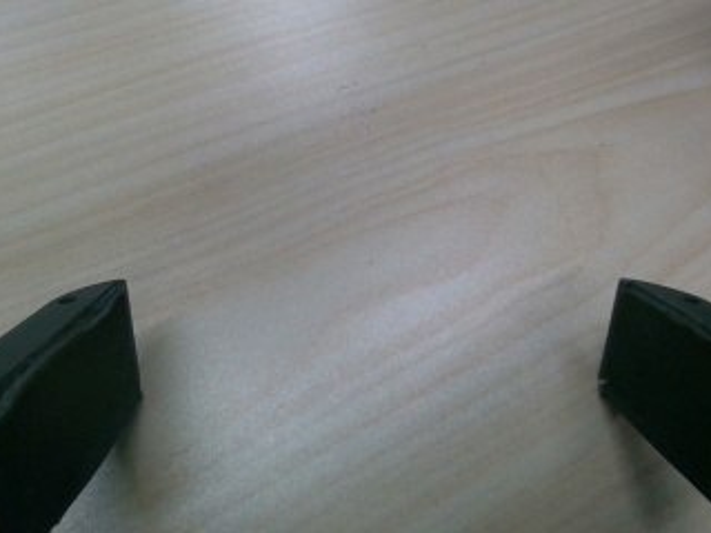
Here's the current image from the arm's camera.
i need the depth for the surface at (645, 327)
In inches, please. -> 3.2 inches
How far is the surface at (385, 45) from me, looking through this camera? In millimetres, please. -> 145 millimetres
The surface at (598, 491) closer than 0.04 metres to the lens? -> no
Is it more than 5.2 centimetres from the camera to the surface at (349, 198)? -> yes
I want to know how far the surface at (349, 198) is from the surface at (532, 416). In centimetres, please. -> 6.3 centimetres
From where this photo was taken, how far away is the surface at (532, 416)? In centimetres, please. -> 9.9 centimetres
